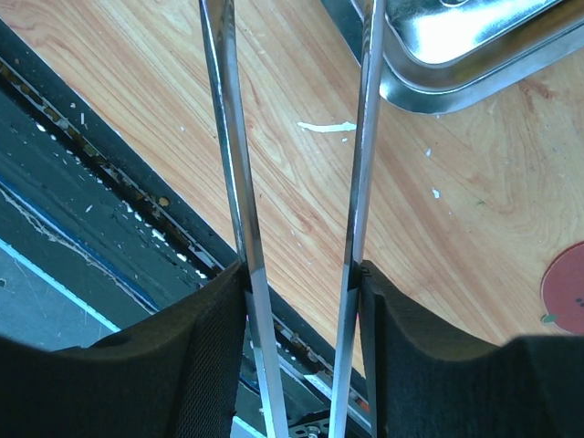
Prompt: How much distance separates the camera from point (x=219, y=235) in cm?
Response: Estimated at 29.9 cm.

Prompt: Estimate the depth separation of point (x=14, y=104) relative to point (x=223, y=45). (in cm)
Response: 14.1 cm behind.

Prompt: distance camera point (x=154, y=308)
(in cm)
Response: About 33.0 cm from the camera.

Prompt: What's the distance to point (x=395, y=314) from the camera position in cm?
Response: 8.9 cm, roughly.

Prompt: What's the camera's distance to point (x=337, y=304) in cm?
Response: Roughly 28.8 cm from the viewpoint.

